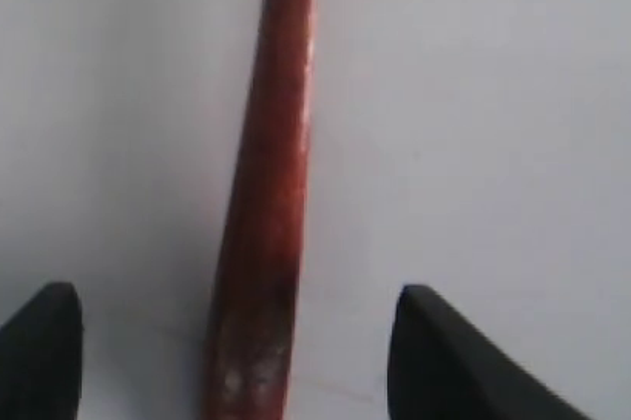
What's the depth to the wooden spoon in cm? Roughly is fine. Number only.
13
